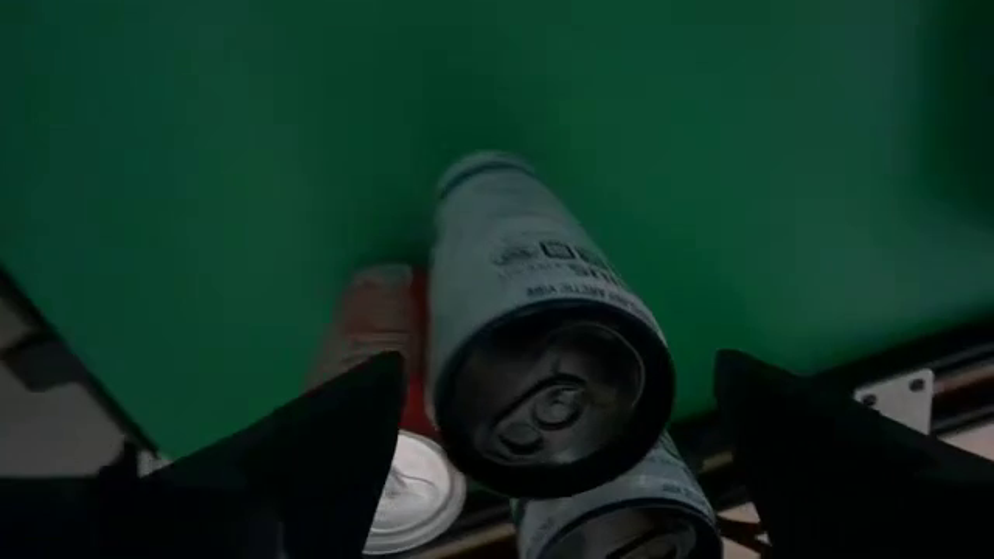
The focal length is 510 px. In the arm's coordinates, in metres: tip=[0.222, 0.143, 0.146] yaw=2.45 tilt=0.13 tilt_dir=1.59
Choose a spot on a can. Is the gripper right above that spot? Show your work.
Can: pixel (550, 393)
Spot straight below the gripper: (551, 367)
Gap right in the image ≈ 0.000 m
Gap up in the image ≈ -0.004 m
Image right, in the arm's axes = (cos(yaw), sin(yaw)) = (cos(2.45), sin(2.45)) = (-0.770, 0.638)
Image up, in the arm's axes = (-sin(yaw), cos(yaw)) = (-0.638, -0.770)
Move = gap right · image right + gap up · image up = 0.000 · (-0.770, 0.638) + (-0.004) · (-0.638, -0.770) = (0.003, 0.003) m
Goal = tip + move = (0.222, 0.143) + (0.003, 0.003) = (0.225, 0.146) m
Distance to move = √(0.003² + 0.003²) = 0.004 m
Lined up (within 0.02 m)? 0.004 < 0.02, so yes
